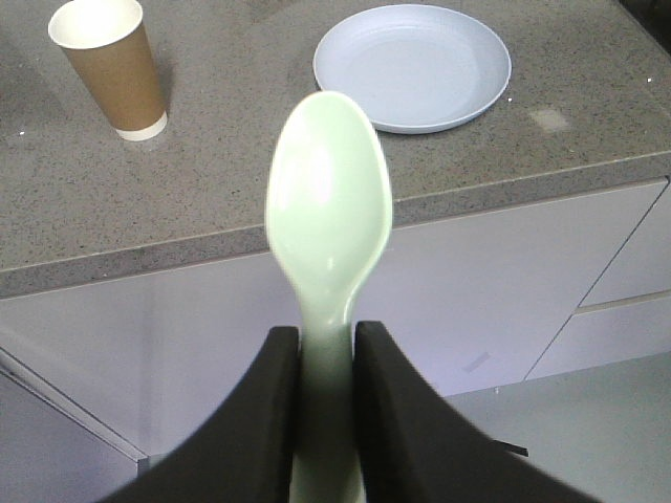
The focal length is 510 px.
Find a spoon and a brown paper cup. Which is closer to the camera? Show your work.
Spoon: pixel (329, 191), depth ≈ 13.4 cm
Brown paper cup: pixel (106, 49), depth ≈ 47.7 cm
Depths: 13.4 < 47.7
Closer to the camera: spoon
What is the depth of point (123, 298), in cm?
56.1
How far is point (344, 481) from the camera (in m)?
0.111
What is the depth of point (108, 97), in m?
0.527
